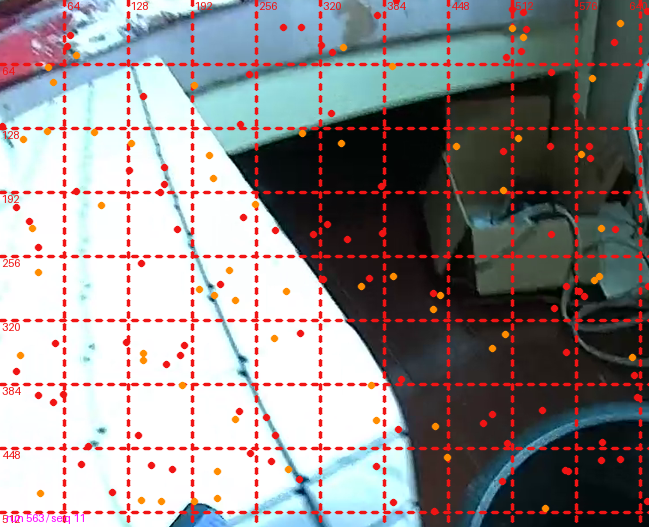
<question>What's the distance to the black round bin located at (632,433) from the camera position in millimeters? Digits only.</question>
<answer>328</answer>
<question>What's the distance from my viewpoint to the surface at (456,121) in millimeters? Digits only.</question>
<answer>903</answer>
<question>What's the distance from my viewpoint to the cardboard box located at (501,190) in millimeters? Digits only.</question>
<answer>956</answer>
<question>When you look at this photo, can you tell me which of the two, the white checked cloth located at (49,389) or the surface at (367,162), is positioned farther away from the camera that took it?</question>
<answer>surface at (367,162)</answer>
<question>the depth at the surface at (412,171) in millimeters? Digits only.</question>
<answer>1120</answer>
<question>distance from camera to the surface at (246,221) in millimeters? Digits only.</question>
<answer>209</answer>
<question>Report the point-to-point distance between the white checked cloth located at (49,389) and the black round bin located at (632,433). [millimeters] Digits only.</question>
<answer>360</answer>
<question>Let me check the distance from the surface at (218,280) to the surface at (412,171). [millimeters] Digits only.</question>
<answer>983</answer>
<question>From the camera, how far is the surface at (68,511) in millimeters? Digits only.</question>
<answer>123</answer>
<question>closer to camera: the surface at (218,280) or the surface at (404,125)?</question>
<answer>surface at (218,280)</answer>
